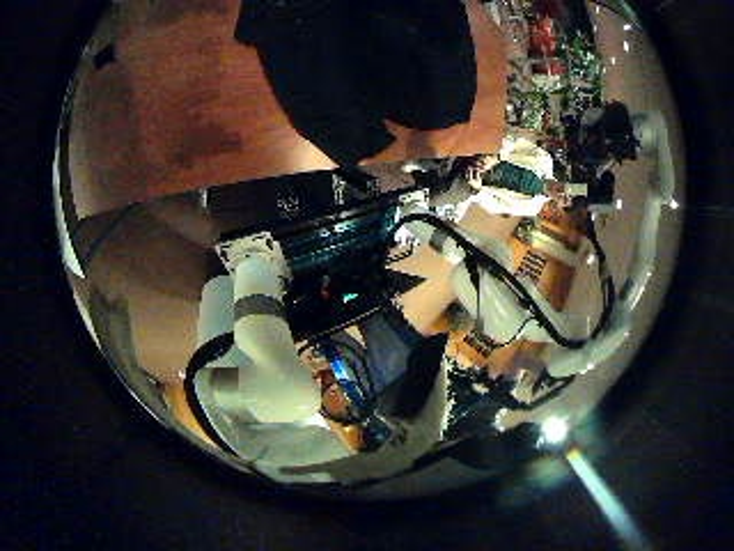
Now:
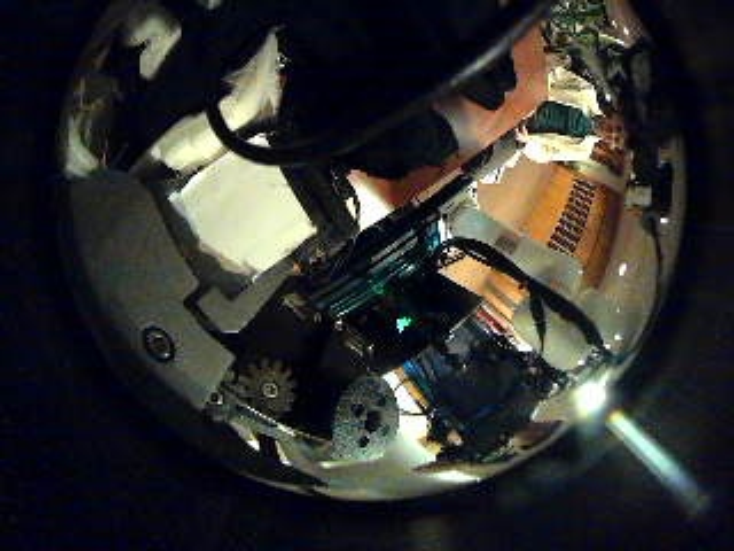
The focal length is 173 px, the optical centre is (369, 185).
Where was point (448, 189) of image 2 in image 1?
[407, 188]
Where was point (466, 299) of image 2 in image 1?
[409, 279]
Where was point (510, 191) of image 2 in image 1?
hidden
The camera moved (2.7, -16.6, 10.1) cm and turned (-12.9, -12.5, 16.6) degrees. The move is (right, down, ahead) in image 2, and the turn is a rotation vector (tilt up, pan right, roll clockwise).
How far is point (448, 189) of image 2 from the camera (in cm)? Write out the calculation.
In image 1: (407, 188)
Lens distortion: small
With the camera's turn undone = (407, 188) rotated by (12.9, 12.5, -16.6) degrees = (444, 129)
Parallax in y = 129 - 189 = -60 px
Pixels from centre = 129 - 185 = -56 px
Depth = (focal length · move down - pixels from centre · move ahead) / parallax = (173 · (-16.6) - (-56) · 10.1) / (-60) = (-2871.8 - (-565.6)) / (-60) = -2306.2 / (-60) = 38.4 cm
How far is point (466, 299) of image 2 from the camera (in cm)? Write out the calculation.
In image 1: (409, 279)
Lens distortion: too large to triangulate
Depth by eye ≈ 32.8 cm
